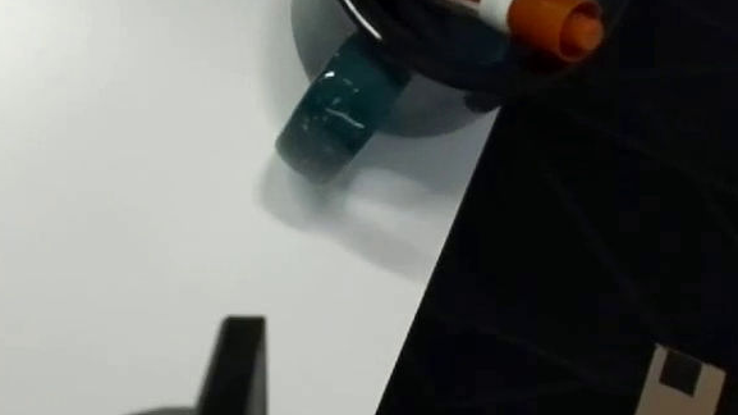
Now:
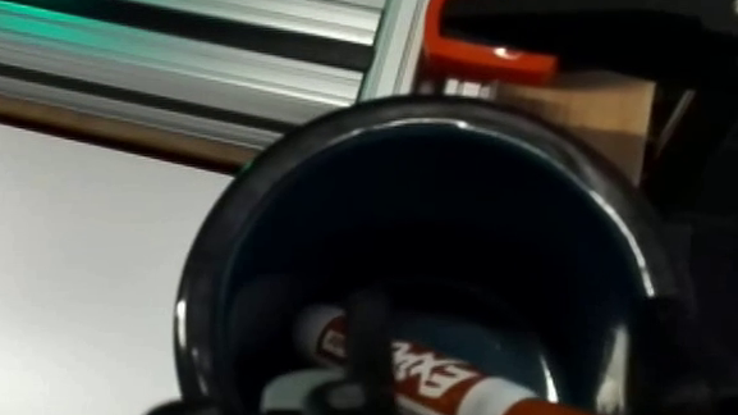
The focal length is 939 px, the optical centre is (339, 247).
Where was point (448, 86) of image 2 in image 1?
out of view
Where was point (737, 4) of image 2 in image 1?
out of view
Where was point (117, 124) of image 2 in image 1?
out of view
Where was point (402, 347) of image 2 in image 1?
out of view
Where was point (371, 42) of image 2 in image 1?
out of view
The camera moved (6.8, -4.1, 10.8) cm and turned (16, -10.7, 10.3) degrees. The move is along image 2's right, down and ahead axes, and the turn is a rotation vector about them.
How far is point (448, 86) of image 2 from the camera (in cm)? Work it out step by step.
Match in image 1: out of view, so can't triangulate
Estimated depth ≈ 26.7 cm
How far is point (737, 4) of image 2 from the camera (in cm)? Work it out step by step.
Match in image 1: out of view, so can't triangulate
Estimated depth ≈ 23.7 cm
